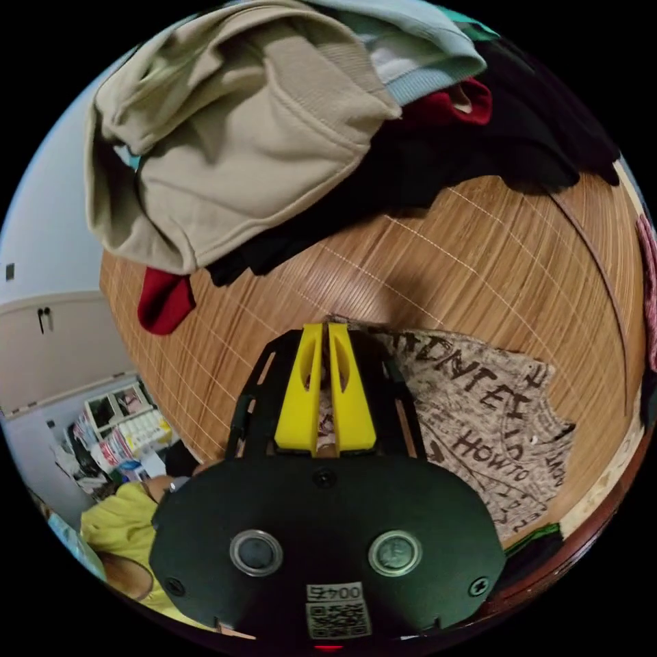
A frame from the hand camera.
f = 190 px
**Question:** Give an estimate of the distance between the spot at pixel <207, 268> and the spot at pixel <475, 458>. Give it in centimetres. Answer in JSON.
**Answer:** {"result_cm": 43.3}

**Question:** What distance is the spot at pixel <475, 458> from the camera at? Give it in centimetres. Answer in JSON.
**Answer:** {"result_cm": 16.7}

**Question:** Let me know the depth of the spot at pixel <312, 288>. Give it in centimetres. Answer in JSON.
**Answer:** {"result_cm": 20.5}

